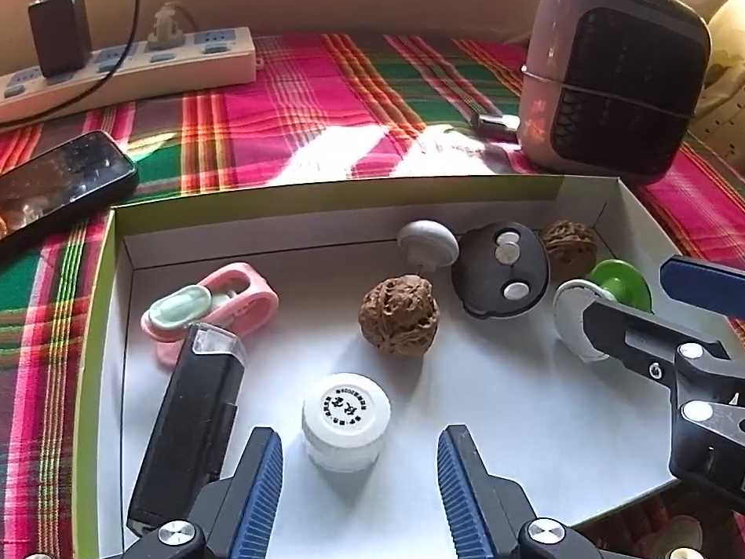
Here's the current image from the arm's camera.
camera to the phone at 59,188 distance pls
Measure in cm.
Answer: ~21.6 centimeters
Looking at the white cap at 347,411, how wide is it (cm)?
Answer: ~2.6 centimeters
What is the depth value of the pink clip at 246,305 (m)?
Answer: ~0.169 meters
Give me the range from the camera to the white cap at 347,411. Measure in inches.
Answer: ~5.7 inches
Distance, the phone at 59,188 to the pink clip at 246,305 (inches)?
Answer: ~5.7 inches
